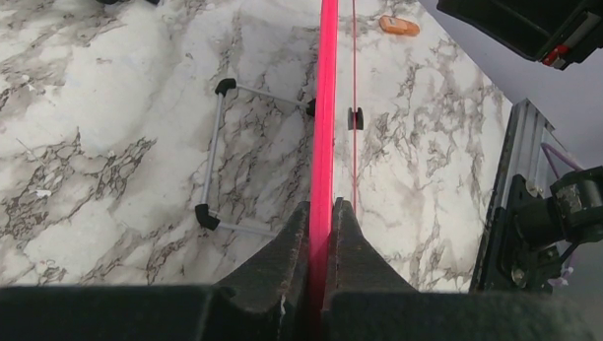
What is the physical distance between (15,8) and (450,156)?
0.52 metres

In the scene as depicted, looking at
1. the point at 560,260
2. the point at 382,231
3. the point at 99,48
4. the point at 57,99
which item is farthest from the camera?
the point at 560,260

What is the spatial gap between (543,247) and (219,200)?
462 mm

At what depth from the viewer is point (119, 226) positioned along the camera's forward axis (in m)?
0.34

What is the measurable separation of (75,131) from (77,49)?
7.7 centimetres

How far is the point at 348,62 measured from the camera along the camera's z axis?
55.6 cm

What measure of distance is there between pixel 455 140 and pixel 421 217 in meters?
0.17

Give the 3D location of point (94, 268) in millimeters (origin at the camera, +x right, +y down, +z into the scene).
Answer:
(-145, 69, 318)

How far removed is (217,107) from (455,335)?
40.9cm

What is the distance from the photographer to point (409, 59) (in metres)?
0.64

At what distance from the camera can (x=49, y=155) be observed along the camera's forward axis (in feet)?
1.09

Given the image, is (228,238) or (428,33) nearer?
(228,238)

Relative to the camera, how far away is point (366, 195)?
480mm

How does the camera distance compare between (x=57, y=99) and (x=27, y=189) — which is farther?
(x=57, y=99)

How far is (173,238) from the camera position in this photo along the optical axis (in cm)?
35.4

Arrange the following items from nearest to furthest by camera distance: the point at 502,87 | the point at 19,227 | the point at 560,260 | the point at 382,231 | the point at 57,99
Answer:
1. the point at 19,227
2. the point at 57,99
3. the point at 382,231
4. the point at 560,260
5. the point at 502,87

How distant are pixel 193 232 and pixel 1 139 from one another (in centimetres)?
14.9

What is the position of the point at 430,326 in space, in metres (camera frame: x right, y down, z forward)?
(0.010, 0.012, 0.032)

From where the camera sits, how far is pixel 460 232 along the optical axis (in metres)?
0.54

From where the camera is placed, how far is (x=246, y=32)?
485 mm

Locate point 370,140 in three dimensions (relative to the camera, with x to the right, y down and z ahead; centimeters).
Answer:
(8.7, -3.7, 52.0)

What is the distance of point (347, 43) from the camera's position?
57.3cm

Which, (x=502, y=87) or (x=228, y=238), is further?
(x=502, y=87)
